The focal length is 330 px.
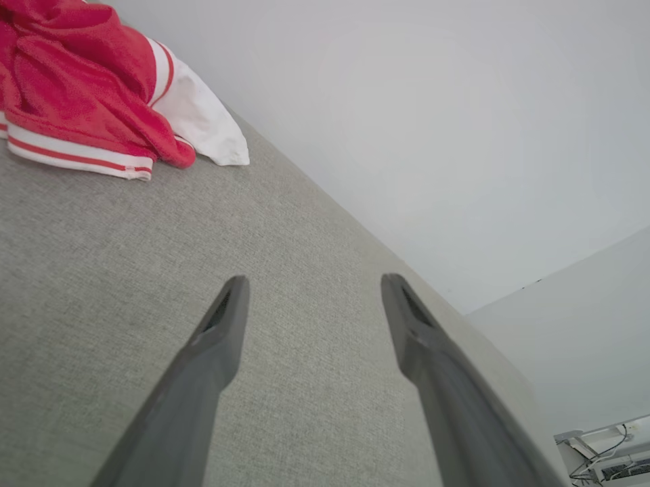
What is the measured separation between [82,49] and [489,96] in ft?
1.77

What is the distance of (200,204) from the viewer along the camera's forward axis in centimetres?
25.0

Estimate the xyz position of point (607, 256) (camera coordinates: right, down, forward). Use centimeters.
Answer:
(69.4, 3.3, 81.4)

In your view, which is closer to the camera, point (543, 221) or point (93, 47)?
point (93, 47)

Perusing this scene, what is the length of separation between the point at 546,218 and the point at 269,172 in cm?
59.9

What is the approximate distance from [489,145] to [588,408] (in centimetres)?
131.6

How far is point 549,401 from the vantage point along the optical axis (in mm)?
1248

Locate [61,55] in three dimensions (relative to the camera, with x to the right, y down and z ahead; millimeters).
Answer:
(-155, -111, 183)

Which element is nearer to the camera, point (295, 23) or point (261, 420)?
point (261, 420)

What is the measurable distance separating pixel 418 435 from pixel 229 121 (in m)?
0.31

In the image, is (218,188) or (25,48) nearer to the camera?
(25,48)

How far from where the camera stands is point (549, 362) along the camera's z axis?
1.11 m

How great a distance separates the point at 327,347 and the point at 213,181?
0.17m

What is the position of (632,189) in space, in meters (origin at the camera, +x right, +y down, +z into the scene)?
(0.588, -0.103, 0.625)

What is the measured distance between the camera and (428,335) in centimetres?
7.7

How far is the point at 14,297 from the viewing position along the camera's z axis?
14.1 cm

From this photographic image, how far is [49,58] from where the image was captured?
0.18 meters

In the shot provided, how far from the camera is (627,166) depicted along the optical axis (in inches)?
23.46

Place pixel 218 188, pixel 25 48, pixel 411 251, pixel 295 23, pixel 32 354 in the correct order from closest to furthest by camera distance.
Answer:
pixel 32 354 → pixel 25 48 → pixel 218 188 → pixel 295 23 → pixel 411 251

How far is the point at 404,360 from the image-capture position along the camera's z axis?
84 mm

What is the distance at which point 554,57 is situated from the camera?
0.48 metres

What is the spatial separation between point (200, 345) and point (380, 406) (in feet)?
0.76

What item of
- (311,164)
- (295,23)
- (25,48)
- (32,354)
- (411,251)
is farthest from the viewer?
(411,251)
